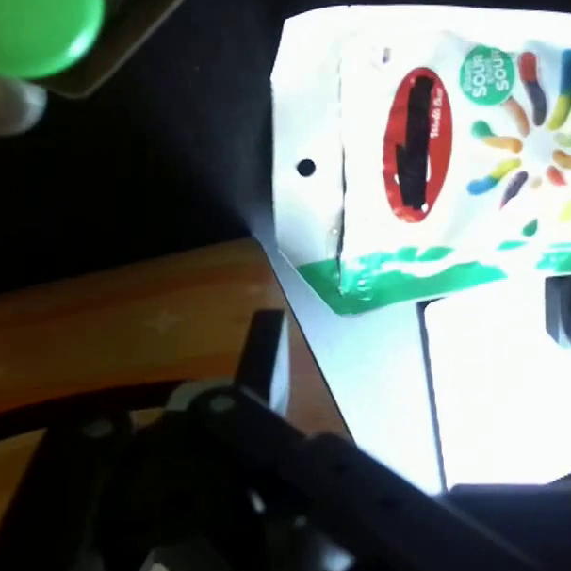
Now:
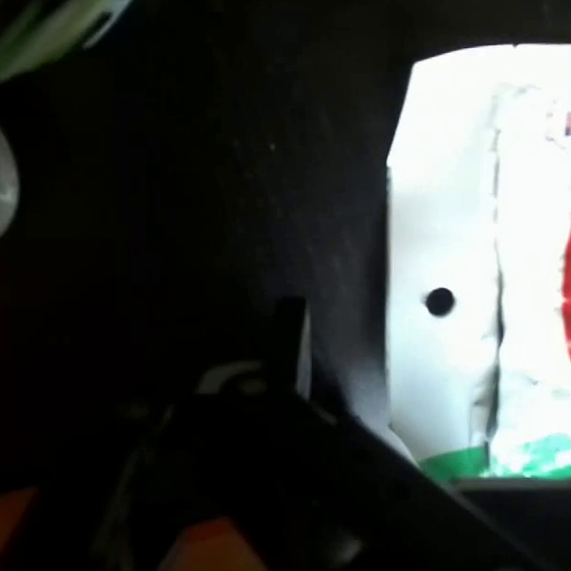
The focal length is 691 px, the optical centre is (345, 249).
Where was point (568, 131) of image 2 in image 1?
[385, 60]
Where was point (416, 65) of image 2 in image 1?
[286, 20]
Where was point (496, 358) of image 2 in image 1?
[342, 203]
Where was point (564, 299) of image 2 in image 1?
[384, 166]
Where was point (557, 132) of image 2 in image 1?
[378, 60]
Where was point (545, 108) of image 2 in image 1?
[370, 45]
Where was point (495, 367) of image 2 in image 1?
[341, 209]
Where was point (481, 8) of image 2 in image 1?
out of view
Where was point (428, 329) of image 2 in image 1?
[299, 185]
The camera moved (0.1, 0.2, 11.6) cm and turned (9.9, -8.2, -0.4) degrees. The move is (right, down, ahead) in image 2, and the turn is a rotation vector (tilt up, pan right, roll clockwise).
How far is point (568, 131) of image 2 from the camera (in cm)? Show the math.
In image 1: (385, 60)
Lens distortion: small
Corrected for the turn = (385, 60) rotated by (-9.9, 8.2, 0.4) degrees = (484, 182)
Parallax in x = 484 − 568 = -84 px
Pixels from centre = 484 − 345 = 139 px
Depth = (focal length × move right − pixels from centre × move ahead) ÷ parallax = (691 × 0.1 − 139 × 11.6) ÷ (-84) = (69.1 − 1612.4) ÷ (-84) = -1543.3 ÷ (-84) = 18.4 cm
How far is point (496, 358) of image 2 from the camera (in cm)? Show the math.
In image 1: (342, 203)
Lens distortion: small
Corrected for the turn = (342, 203) rotated by (-9.9, 8.2, 0.4) degrees = (442, 323)
Parallax in x = 442 − 496 = -54 px
Pixels from centre = 442 − 345 = 97 px
Depth = (focal length × move right − pixels from centre × move ahead) ÷ parallax = (691 × 0.1 − 97 × 11.6) ÷ (-54) = (69.1 − 1125.2) ÷ (-54) = -1056.1 ÷ (-54) = 19.6 cm
